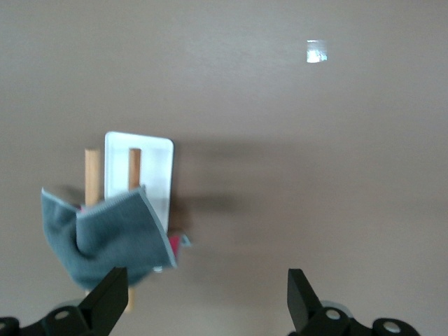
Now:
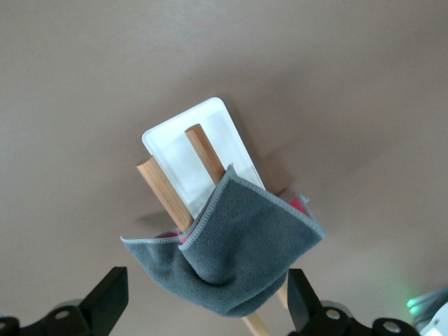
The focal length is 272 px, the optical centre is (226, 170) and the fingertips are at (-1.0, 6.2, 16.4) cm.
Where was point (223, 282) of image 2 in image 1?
[89, 255]
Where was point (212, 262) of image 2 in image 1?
[91, 237]
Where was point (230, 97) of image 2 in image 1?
[180, 146]
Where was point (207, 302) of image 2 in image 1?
[69, 262]
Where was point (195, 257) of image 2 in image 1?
[82, 227]
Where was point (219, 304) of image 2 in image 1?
[75, 268]
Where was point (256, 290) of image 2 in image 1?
[106, 273]
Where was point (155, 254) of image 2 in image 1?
[57, 213]
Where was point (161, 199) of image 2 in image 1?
[86, 179]
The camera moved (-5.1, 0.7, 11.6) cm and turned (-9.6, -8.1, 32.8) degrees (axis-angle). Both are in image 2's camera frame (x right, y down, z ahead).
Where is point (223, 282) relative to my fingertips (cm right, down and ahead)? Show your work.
In image 1: (89, 255)
Lens distortion: small
Corrected for the turn = (89, 255) rotated by (9.6, 8.1, -32.8) degrees = (186, 251)
Shift in x = 186 - 223 = -37 px
Pixels from centre = 186 - 226 = -40 px
Depth = (focal length × move right - pixels from centre × move ahead) / shift = (272 × (-5.1) - (-40) × 11.6) / (-37) = (-1387.2 - (-464)) / (-37) = -923.2 / (-37) = 25.0 cm
Right of the camera = (x - centre x) × depth / focal length = (223 - 226) × 25.0 / 272 = -0.3 cm
Down from the camera = (y - centre y) × depth / focal length = (282 - 170) × 25.0 / 272 = 10.3 cm
From the fingertips = (right, down, depth) - fingertips = (-0.3, 10.3, 25.0) - (-1.0, 6.2, 16.4) = (0.7, 4.1, 8.6) cm
Is that point where the fingertips would close? no
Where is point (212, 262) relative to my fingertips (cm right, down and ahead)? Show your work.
In image 1: (91, 237)
Lens distortion: small
Corrected for the turn = (91, 237) rotated by (9.6, 8.1, -32.8) degrees = (178, 237)
Shift in x = 178 - 212 = -34 px
Pixels from centre = 178 - 226 = -48 px
Depth = (focal length × move right - pixels from centre × move ahead) / shift = (272 × (-5.1) - (-48) × 11.6) / (-34) = (-1387.2 - (-556.8)) / (-34) = -830.4 / (-34) = 24.4 cm
Right of the camera = (x - centre x) × depth / focal length = (212 - 226) × 24.4 / 272 = -1.3 cm
Down from the camera = (y - centre y) × depth / focal length = (262 - 170) × 24.4 / 272 = 8.3 cm
From the fingertips = (right, down, depth) - fingertips = (-1.3, 8.3, 24.4) - (-1.0, 6.2, 16.4) = (-0.3, 2.1, 8.0) cm
Is that point where the fingertips would close? no
